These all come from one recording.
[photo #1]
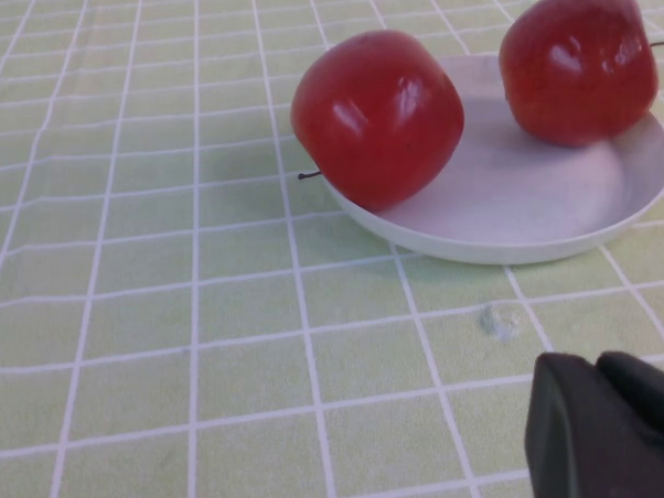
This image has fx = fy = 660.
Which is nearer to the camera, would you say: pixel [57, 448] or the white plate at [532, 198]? It looks like pixel [57, 448] is nearer.
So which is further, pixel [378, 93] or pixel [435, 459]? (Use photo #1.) It's pixel [378, 93].
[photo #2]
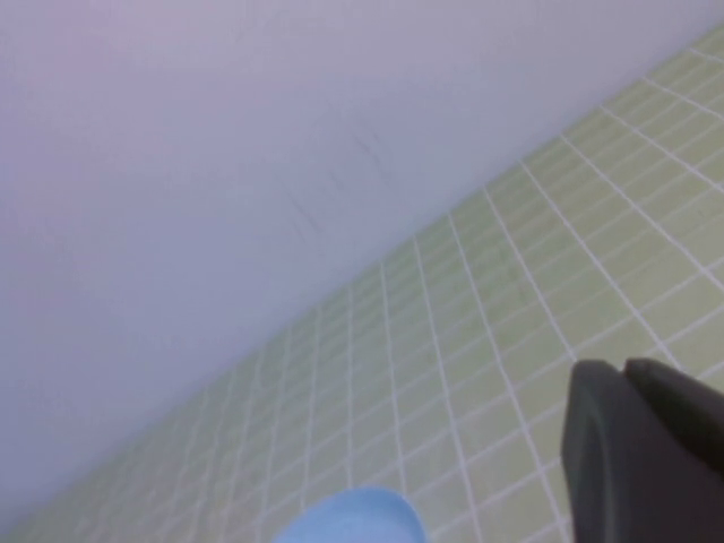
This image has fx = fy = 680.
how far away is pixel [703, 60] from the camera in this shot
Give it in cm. Roughly 68.0 cm.
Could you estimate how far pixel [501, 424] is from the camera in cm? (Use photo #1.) About 24.8 cm.
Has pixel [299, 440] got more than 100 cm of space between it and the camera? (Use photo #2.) No.
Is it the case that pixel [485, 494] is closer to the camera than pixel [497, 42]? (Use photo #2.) Yes.
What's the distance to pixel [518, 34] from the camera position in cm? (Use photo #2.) I'd say 67.7 cm.
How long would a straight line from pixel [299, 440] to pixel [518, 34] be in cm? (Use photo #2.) Estimated: 44.4 cm.
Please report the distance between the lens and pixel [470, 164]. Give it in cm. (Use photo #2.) Looks like 74.0 cm.
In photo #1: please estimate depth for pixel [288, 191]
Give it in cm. Looks like 36.9 cm.
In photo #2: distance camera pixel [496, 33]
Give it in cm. Its depth is about 67.4 cm.
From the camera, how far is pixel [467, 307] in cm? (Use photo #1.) I'd estimate 29.4 cm.
